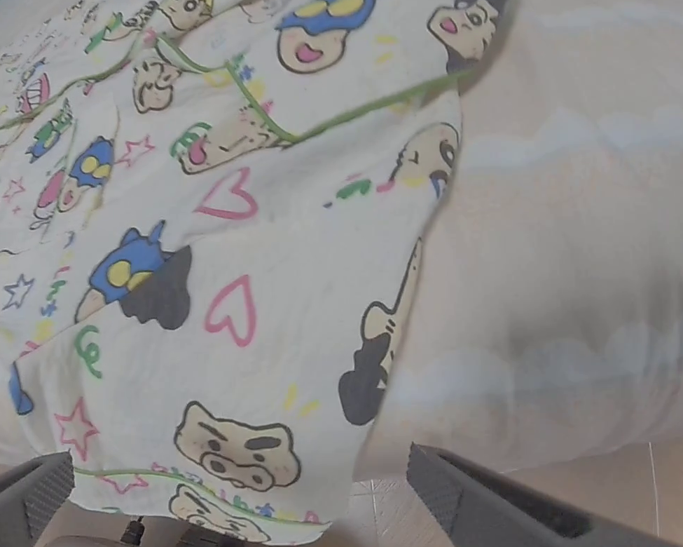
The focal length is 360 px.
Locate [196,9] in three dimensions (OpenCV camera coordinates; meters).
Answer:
(-0.082, -0.172, 0.188)

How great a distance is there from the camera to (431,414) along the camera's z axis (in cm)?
11.3

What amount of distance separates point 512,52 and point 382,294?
12.6 cm

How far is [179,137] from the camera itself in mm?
152

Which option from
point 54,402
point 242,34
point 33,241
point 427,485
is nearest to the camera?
point 427,485

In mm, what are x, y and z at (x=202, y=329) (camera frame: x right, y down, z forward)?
(-46, 20, 116)

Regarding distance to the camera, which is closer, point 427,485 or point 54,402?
point 427,485

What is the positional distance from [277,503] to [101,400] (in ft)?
0.263

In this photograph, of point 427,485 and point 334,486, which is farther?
point 334,486

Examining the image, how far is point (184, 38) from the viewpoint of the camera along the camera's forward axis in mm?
195

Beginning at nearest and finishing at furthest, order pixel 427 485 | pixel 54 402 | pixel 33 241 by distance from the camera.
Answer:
pixel 427 485 < pixel 54 402 < pixel 33 241

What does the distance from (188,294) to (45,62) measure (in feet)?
1.182

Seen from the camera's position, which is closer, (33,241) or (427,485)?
(427,485)

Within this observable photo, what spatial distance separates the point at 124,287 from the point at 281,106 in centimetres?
9.5

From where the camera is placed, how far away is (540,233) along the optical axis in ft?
0.375

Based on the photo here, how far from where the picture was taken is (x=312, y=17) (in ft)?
0.439

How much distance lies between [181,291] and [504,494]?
0.367ft

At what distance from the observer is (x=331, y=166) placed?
12.8cm

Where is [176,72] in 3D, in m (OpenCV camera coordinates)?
(-0.081, -0.108, 0.162)

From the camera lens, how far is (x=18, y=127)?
209mm

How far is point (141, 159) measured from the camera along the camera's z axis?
15.3 centimetres

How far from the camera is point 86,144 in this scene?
0.170m

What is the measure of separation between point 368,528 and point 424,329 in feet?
1.551
